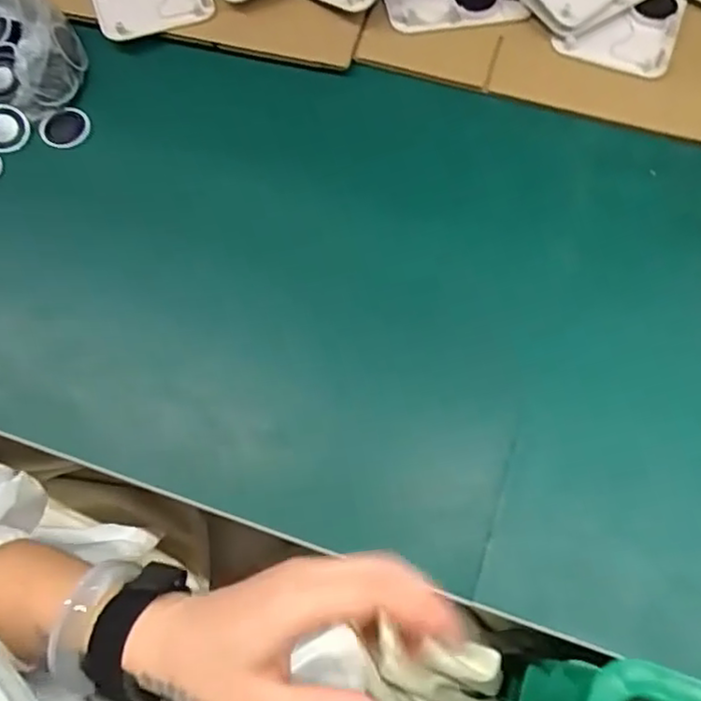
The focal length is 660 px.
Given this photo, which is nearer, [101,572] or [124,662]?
[124,662]

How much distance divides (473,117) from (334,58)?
0.13 m

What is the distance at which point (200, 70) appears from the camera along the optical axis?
0.58 metres

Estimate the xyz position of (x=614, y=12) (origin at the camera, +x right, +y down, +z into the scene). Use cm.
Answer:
(23.0, -29.4, 57.5)

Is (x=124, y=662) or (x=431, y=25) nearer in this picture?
(x=124, y=662)

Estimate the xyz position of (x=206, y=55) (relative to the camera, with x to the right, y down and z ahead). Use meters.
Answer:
(-0.127, -0.259, 0.582)

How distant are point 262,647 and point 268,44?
482 millimetres

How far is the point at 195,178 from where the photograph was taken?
1.847 feet

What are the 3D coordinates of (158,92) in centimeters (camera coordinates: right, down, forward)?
(-16.5, -22.2, 56.9)

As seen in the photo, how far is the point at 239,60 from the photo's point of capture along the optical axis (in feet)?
1.89

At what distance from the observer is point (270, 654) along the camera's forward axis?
0.29 metres

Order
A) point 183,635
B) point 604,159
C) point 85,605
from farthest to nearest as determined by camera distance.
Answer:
1. point 604,159
2. point 85,605
3. point 183,635

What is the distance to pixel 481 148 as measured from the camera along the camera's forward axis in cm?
55.2

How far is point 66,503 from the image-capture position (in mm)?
571

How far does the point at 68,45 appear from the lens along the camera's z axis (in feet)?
1.88

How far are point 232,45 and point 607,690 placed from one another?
55.2 cm

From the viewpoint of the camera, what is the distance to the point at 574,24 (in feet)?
1.84

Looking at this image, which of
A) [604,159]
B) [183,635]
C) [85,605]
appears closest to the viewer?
[183,635]

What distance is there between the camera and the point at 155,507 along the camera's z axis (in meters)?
0.58

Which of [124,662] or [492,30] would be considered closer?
[124,662]

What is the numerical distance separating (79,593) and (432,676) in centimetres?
27.7

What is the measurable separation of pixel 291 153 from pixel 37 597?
386 millimetres

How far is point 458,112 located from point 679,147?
0.586 feet
